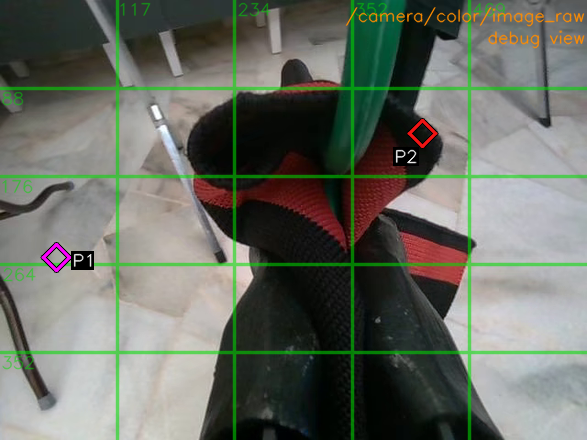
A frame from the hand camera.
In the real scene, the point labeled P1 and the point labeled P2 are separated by 109 centimetres, point to point.
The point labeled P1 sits 94 centimetres from the camera.
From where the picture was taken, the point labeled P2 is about 6 centimetres away.
